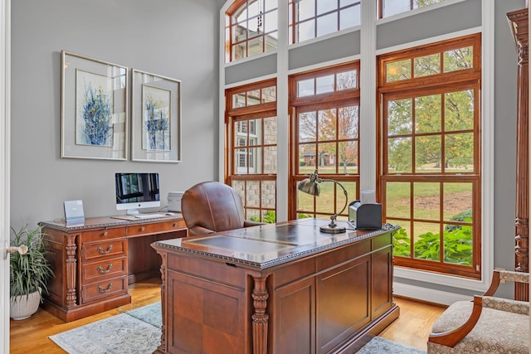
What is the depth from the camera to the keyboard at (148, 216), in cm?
387.2
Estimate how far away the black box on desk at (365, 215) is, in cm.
277.7
